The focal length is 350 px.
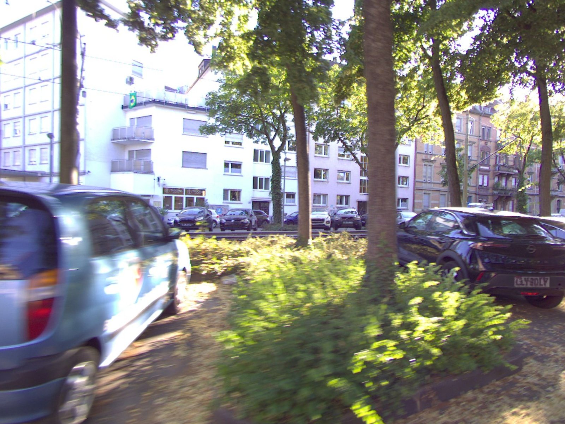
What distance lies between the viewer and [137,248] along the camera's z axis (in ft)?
10.7

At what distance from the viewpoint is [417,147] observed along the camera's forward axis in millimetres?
47061

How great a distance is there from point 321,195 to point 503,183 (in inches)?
1318

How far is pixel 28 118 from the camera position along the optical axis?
114ft

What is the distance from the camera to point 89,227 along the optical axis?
110 inches

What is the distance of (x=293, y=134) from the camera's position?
29.5ft

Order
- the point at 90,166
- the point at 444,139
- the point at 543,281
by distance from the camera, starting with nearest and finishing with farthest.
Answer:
the point at 543,281 → the point at 444,139 → the point at 90,166

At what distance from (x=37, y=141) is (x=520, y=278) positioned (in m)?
40.4

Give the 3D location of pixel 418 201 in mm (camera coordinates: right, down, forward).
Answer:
(18446, -1325, 47476)

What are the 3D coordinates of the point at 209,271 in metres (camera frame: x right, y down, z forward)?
(-1.34, 1.06, 6.37)

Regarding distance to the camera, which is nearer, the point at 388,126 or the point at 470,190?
the point at 388,126

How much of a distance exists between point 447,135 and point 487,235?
8.54 meters

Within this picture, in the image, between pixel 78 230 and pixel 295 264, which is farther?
pixel 295 264

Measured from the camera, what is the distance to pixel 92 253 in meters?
2.90

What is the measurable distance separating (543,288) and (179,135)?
3165 centimetres

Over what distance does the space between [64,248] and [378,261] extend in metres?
2.59

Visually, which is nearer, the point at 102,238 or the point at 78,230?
the point at 78,230

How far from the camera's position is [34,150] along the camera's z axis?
34121 millimetres

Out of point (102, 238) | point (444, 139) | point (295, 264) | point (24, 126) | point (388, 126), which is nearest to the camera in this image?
point (102, 238)

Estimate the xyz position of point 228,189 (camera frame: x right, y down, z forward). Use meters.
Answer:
(-5.49, -2.18, 35.19)

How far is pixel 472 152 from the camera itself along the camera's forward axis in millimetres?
52313

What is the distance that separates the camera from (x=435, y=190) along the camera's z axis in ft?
161

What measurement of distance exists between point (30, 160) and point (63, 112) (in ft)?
117
